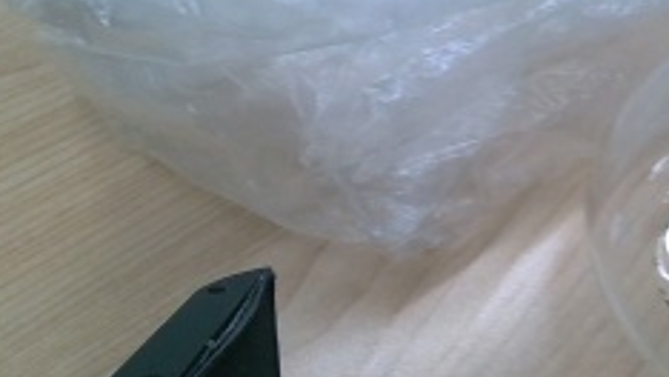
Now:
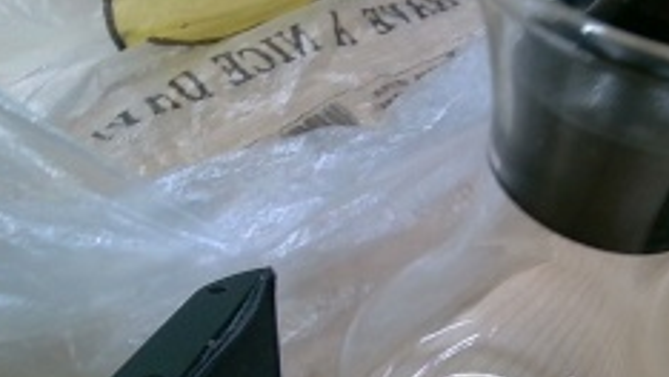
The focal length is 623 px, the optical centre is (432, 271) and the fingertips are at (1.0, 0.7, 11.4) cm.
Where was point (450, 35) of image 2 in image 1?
out of view
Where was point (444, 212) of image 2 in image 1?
out of view
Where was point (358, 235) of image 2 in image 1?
[626, 0]
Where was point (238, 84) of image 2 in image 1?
out of view
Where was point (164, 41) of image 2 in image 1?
out of view
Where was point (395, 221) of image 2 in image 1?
out of view
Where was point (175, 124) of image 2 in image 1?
out of view
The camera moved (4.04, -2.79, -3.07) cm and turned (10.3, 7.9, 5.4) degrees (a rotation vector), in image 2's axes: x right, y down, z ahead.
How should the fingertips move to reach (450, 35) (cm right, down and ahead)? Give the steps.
Match in image 1: out of view, so can't triangulate
Estimated depth ~ 31.4 cm
Right of the camera = (x - centre x) * depth / focal length = (450 - 432) * 31.4 / 623 = 0.9 cm
Down from the camera = (y - centre y) * depth / focal length = (35 - 271) * 31.4 / 623 = -11.9 cm
Offset = (right, down, depth) - fingertips = (0.9, -11.9, 31.4) - (1.0, 0.7, 11.4) = (-0.1, -12.6, 20.0) cm
Is that point where the fingertips would close? no
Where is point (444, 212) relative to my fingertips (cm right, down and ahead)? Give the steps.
Match in image 1: out of view, so can't triangulate
Estimated depth ~ 20.2 cm
Right of the camera = (x - centre x) * depth / focal length = (444 - 432) * 20.2 / 623 = 0.4 cm
Down from the camera = (y - centre y) * depth / focal length = (212 - 271) * 20.2 / 623 = -1.9 cm
Offset = (right, down, depth) - fingertips = (0.4, -1.9, 20.2) - (1.0, 0.7, 11.4) = (-0.6, -2.6, 8.8) cm
Is that point where the fingertips would close? no
